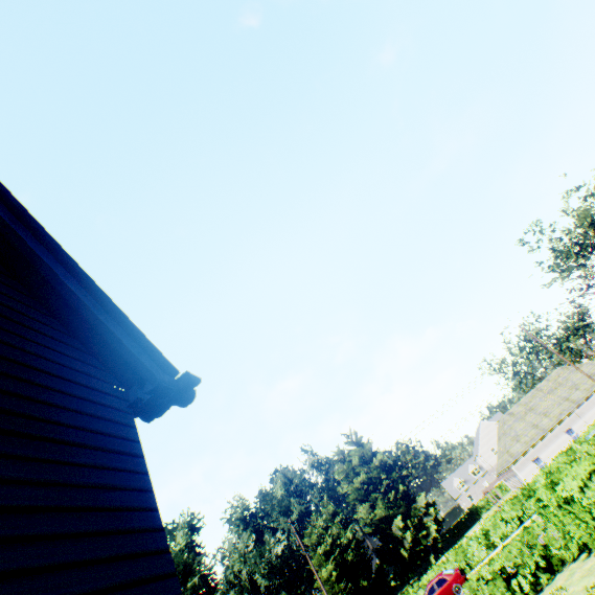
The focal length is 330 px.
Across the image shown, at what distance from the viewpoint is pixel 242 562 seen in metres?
58.9

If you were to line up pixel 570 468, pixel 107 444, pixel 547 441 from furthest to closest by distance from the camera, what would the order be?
pixel 547 441 > pixel 570 468 > pixel 107 444

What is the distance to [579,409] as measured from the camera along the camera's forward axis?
37598 millimetres

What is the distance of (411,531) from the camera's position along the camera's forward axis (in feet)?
180

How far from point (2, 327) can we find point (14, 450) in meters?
1.13

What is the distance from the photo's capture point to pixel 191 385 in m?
3.81

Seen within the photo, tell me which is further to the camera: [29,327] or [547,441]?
[547,441]

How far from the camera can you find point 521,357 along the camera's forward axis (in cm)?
7447

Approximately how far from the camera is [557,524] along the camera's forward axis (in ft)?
45.7

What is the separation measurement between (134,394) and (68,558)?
1.77m

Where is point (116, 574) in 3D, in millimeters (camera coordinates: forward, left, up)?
(2196, 1157, -1782)

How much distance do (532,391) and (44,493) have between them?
54.9 metres

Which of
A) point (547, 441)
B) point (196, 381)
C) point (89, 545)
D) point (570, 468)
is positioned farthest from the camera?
point (547, 441)

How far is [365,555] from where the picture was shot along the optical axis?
51699 millimetres

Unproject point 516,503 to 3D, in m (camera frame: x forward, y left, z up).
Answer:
(28.47, -18.99, -17.86)

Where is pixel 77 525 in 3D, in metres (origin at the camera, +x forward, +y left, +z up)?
(2.20, 1.41, -1.47)

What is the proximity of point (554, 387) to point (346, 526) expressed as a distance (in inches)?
1521

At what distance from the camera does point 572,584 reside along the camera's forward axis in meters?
12.8

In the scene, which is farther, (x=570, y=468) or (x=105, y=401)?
(x=570, y=468)

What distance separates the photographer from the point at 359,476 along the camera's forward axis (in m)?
63.9

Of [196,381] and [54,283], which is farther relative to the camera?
[196,381]

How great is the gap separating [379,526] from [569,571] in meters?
52.0

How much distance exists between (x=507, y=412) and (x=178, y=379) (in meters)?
52.1
